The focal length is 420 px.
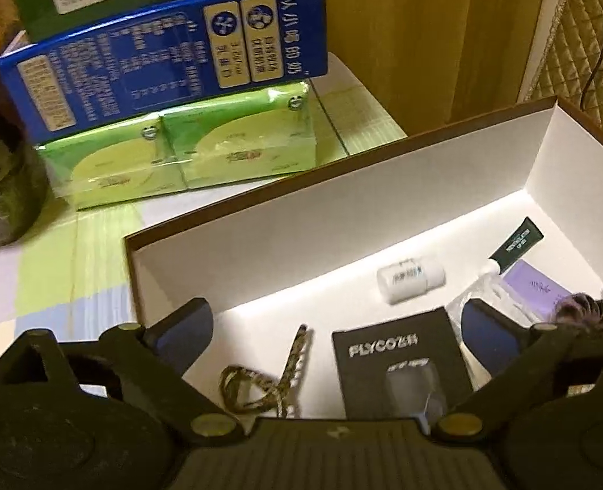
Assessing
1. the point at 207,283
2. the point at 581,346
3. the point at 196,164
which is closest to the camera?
the point at 581,346

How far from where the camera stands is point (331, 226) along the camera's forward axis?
292 mm

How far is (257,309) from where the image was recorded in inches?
12.85

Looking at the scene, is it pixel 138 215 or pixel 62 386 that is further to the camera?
pixel 138 215

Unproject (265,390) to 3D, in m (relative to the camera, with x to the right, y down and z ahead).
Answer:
(-0.026, 0.100, 0.277)

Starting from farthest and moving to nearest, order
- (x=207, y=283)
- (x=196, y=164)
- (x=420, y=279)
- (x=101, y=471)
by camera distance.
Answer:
(x=196, y=164)
(x=420, y=279)
(x=207, y=283)
(x=101, y=471)

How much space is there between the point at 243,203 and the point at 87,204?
23.7 cm

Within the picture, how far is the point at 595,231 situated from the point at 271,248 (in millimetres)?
267

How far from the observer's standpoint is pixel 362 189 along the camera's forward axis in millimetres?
275

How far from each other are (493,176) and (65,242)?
41.2 cm

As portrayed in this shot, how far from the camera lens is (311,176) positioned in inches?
9.85

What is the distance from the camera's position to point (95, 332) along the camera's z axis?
0.325 m

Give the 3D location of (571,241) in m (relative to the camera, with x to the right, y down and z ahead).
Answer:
(0.244, 0.003, 0.329)

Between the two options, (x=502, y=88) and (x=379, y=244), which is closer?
(x=379, y=244)

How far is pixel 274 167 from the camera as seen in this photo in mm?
393

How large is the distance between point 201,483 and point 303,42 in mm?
325

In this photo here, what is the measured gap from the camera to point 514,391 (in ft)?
0.223

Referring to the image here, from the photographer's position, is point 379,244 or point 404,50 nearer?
point 379,244

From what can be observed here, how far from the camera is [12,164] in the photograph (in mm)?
333

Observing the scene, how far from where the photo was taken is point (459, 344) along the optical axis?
9.80 inches

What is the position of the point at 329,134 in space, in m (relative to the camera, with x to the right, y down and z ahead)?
(0.029, -0.118, 0.440)

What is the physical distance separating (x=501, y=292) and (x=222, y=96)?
0.895 feet

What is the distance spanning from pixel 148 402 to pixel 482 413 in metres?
0.059
